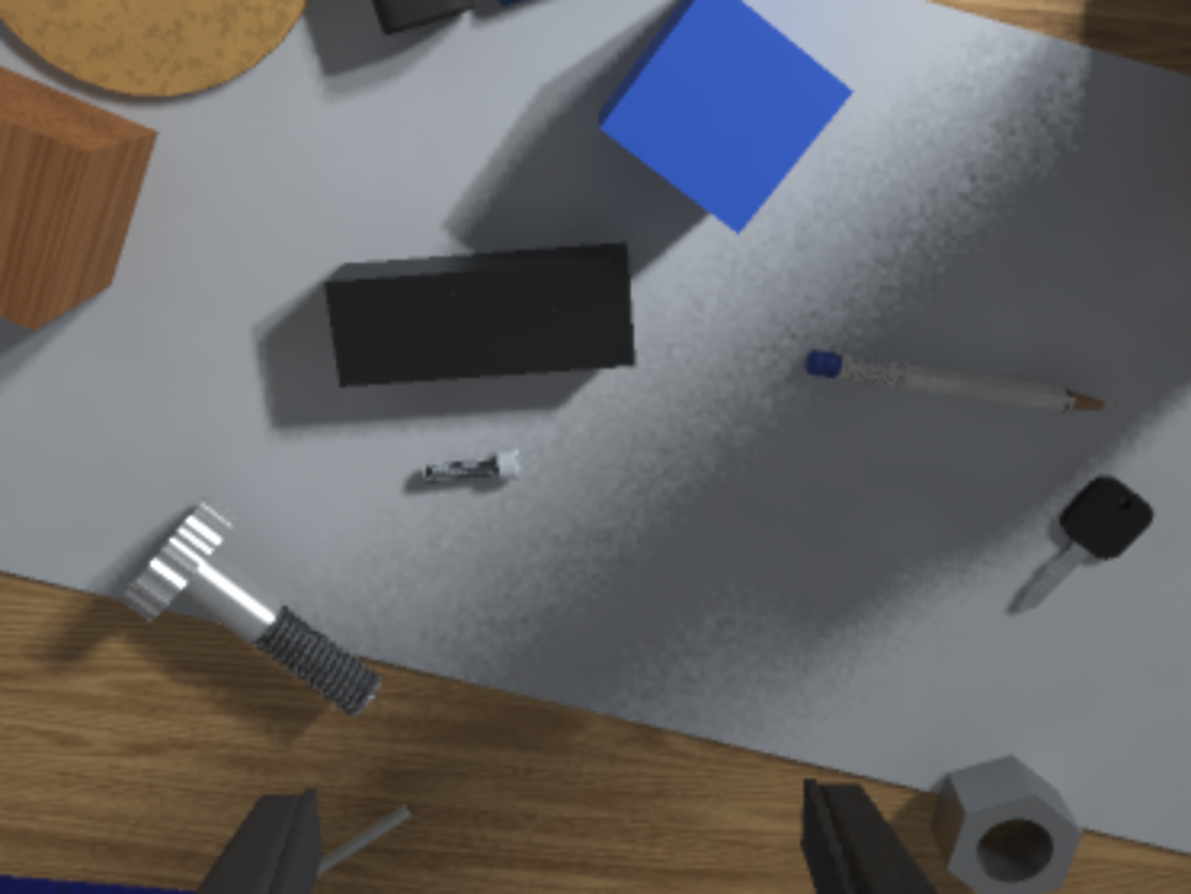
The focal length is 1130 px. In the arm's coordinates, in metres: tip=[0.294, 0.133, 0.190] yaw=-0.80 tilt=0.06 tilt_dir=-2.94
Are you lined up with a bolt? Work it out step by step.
Bolt: pixel (478, 469)
Spot straight below the gripper: (576, 377)
Error right in the picture ≈ -0.029 m
Error up in the picture ≈ -0.027 m
Picture right, in the arm's axes = (cos(yaw), sin(yaw)) = (cos(-0.80), sin(-0.80)) = (0.697, -0.717)
Picture up, in the arm's axes = (-sin(yaw), cos(yaw)) = (0.717, 0.697)
Move = error right * picture right + error up * picture up = -0.029 * (0.697, -0.717) + (-0.027) * (0.717, 0.697) = (-0.040, 0.002) m
New position = tip + move = (0.294, 0.133) + (-0.040, 0.002) = (0.254, 0.135) m
Length of the move = sqrt((-0.040)^2 + 0.002^2) = 0.040 m
Lined up (within 0.02 m)? 0.040 >= 0.02, so no
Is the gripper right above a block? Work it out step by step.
Block: pixel (481, 315)
Spot straight below the gripper: (576, 377)
Error right in the picture ≈ -0.026 m
Error up in the picture ≈ 0.025 m
Picture right, in the arm's axes = (cos(yaw), sin(yaw)) = (cos(-0.80), sin(-0.80)) = (0.697, -0.717)
Picture up, in the arm's axes = (-sin(yaw), cos(yaw)) = (0.717, 0.697)
Move = error right * picture right + error up * picture up = -0.026 * (0.697, -0.717) + 0.025 * (0.717, 0.697) = (0.000, 0.036) m
New position = tip + move = (0.294, 0.133) + (0.000, 0.036) = (0.294, 0.169) m
Length of the move = sqrt(0.000^2 + 0.036^2) = 0.036 m
Lined up (within 0.02 m)? 0.036 >= 0.02, so no
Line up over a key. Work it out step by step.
Key: pixel (1090, 533)
Spot straight below the gripper: (576, 377)
Error right in the picture ≈ 0.158 m
Error up in the picture ≈ -0.050 m
Picture right, in the arm's axes = (cos(yaw), sin(yaw)) = (cos(-0.80), sin(-0.80)) = (0.697, -0.717)
Picture up, in the arm's axes = (-sin(yaw), cos(yaw)) = (0.717, 0.697)
Move = error right * picture right + error up * picture up = 0.158 * (0.697, -0.717) + (-0.050) * (0.717, 0.697) = (0.074, -0.148) m
New position = tip + move = (0.294, 0.133) + (0.074, -0.148) = (0.368, -0.015) m
Length of the move = sqrt(0.074^2 + (-0.148)^2) = 0.165 m
Lined up before the move (within 0.02 m)? 0.165 >= 0.02, so no
